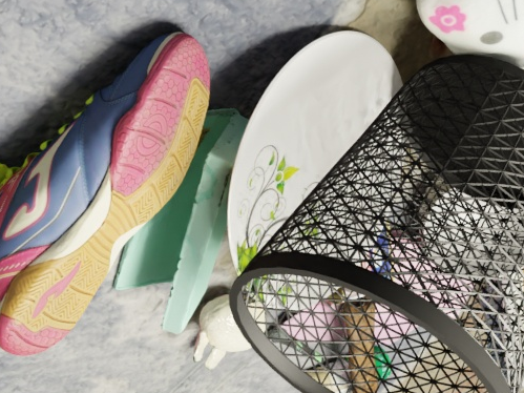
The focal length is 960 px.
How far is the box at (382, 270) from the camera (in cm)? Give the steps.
Edge pixels: (252, 263), (447, 240)
Physical size: about 21.3 cm
Apparent size = sqrt((447 - 252)^2 + (263 - 240)^2) = 196 px
Distance from the camera = focal length * physical size / apparent size = 960 * 21.3 / 196 = 104.3 cm
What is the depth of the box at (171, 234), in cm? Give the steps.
Edge pixels: (229, 108), (131, 288)
Physical size: about 16.3 cm
Apparent size = sqrt((229 - 131)^2 + (288 - 108)^2) = 205 px
Distance from the camera = focal length * physical size / apparent size = 960 * 16.3 / 205 = 76.3 cm
